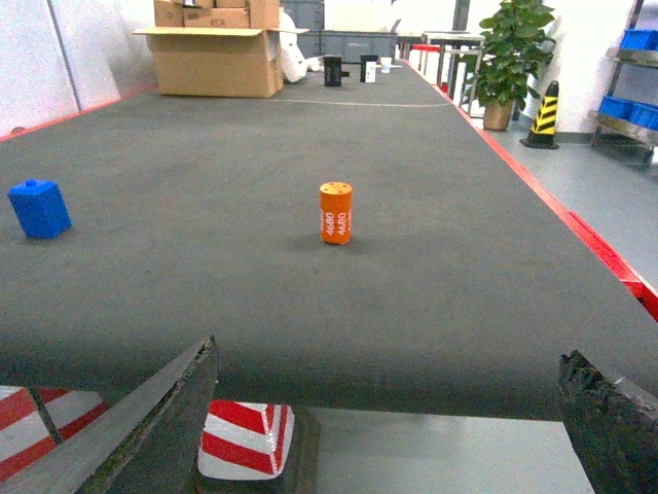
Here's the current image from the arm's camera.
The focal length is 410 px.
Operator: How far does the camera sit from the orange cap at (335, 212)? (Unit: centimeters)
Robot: 57.4
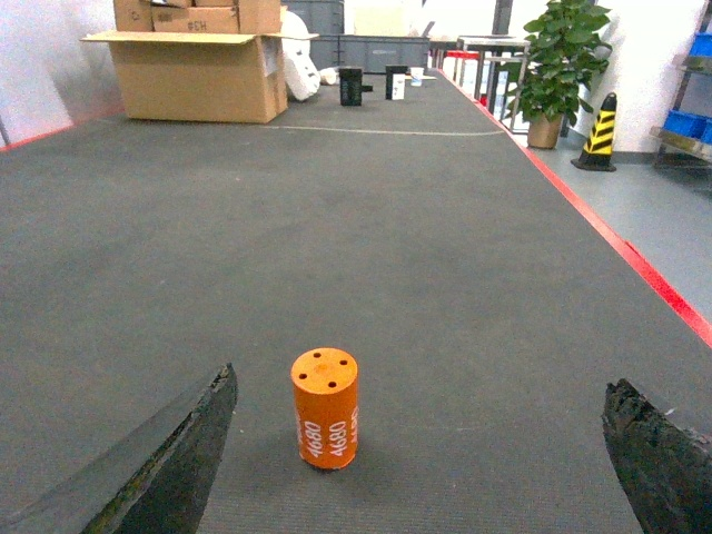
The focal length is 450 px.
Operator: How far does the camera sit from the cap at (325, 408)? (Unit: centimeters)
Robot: 29.0
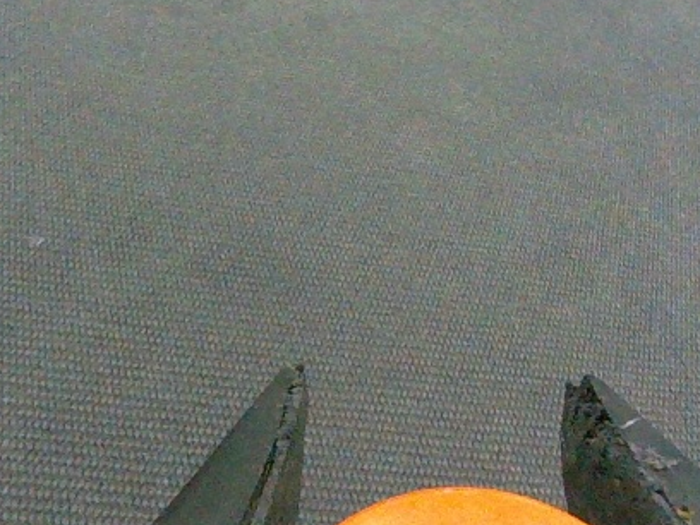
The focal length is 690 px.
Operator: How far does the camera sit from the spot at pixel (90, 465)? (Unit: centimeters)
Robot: 15.1
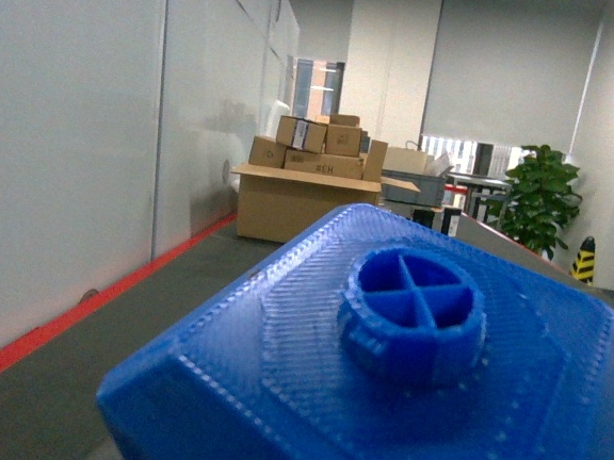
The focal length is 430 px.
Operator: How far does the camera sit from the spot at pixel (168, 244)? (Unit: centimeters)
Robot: 125.3
